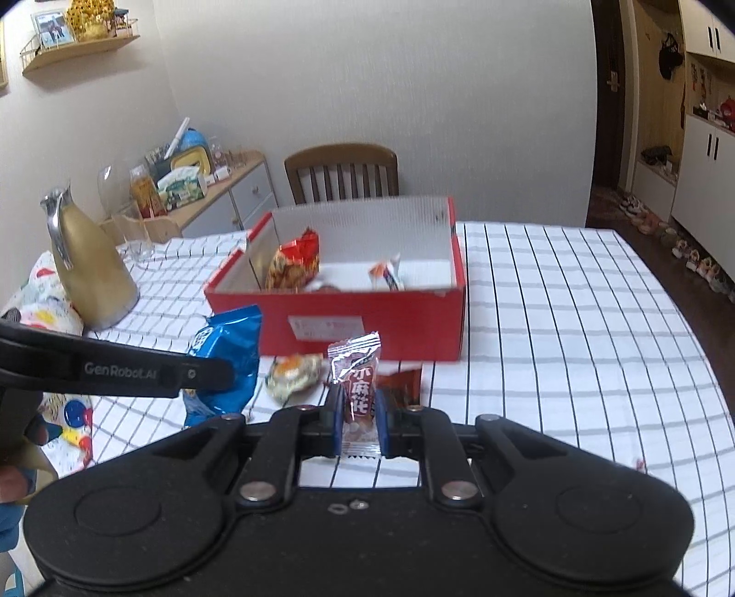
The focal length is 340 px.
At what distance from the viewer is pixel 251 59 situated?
93.8cm

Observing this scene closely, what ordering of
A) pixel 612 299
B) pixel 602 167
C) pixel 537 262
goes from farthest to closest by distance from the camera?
pixel 602 167 → pixel 537 262 → pixel 612 299

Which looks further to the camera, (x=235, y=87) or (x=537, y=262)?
(x=235, y=87)

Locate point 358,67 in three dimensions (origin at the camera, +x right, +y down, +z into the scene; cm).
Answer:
(-0.7, -82.0, 93.4)

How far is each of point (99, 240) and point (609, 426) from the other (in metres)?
0.795

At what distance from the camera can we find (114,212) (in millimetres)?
764

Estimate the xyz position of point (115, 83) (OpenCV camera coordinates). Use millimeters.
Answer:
(-831, -778, 735)

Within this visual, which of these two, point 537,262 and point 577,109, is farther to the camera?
point 577,109

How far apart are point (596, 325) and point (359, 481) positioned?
1.115ft

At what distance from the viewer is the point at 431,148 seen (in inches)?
43.10

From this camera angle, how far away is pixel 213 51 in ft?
2.980

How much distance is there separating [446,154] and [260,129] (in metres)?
0.698

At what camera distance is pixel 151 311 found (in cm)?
53.7

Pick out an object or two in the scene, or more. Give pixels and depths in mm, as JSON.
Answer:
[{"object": "small brown-and-silver sachet", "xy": [357, 381], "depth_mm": 132}]

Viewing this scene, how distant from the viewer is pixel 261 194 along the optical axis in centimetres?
119.4

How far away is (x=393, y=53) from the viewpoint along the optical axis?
885 millimetres

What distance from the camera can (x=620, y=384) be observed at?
290 mm

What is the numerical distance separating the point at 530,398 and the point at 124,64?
57.12 inches
